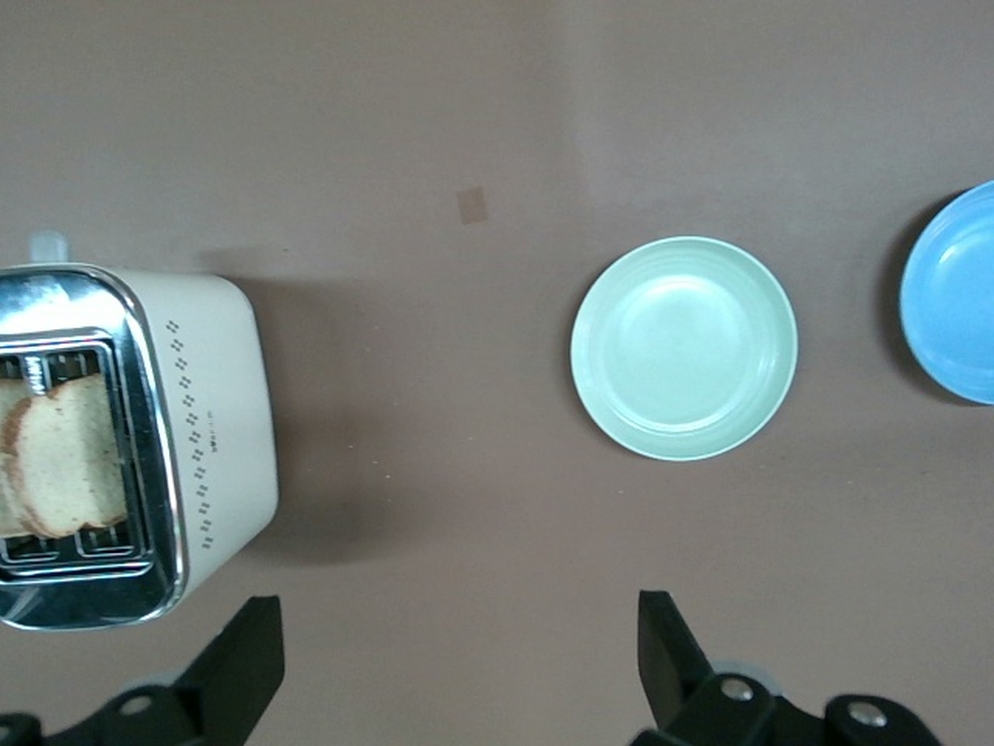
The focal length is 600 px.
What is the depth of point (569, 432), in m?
0.57
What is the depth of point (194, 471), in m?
0.43
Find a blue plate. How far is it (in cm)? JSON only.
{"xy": [948, 286], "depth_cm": 53.4}
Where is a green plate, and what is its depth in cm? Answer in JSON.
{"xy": [685, 330], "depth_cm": 54.7}
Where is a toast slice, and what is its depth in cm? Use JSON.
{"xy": [59, 442], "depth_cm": 38.2}
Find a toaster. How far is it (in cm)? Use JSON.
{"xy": [171, 341], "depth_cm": 41.4}
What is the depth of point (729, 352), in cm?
54.8
